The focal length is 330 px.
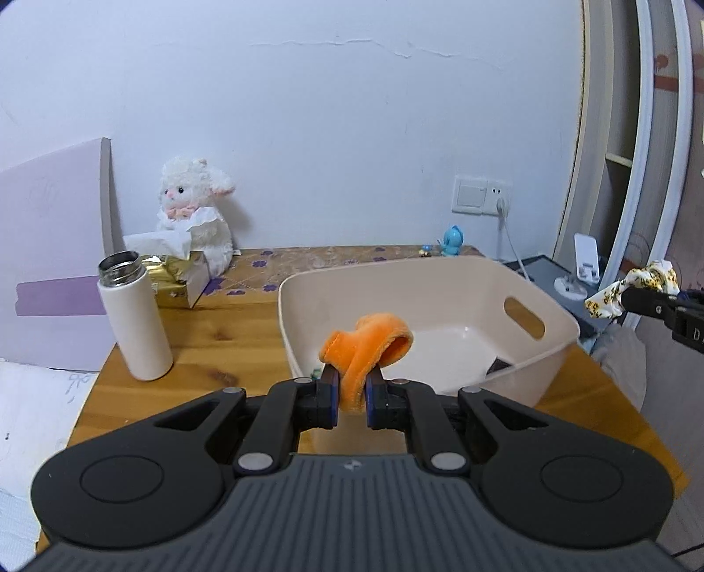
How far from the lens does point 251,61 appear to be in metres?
0.51

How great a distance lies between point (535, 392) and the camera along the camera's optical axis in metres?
0.29

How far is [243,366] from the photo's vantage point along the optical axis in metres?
0.39

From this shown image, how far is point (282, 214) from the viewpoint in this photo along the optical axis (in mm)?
688

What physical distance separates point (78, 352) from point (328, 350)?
81.9cm

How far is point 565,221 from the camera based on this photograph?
32.50 inches

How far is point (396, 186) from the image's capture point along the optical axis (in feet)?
2.31

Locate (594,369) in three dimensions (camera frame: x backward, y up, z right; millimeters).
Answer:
(-399, -129, 375)

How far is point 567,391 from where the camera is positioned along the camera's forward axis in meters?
0.36

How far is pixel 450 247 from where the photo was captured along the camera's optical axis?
2.359 ft

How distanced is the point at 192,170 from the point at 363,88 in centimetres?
37.3

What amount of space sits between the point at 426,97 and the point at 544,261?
0.56 meters

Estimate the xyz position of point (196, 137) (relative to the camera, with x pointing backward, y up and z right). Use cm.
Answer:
(-56.3, 30.4, -31.9)

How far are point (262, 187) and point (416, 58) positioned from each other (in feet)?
1.42

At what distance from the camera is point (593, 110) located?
64.6 centimetres

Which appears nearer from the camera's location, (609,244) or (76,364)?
(76,364)

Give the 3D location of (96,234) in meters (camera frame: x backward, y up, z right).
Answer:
(-0.525, 0.110, -0.534)

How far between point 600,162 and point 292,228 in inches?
35.73

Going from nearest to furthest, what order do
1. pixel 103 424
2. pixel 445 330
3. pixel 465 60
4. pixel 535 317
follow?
1. pixel 103 424
2. pixel 535 317
3. pixel 445 330
4. pixel 465 60

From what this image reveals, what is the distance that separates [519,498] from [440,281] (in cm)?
40.1

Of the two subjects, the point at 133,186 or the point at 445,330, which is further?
the point at 133,186

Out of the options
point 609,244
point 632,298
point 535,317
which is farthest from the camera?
point 609,244
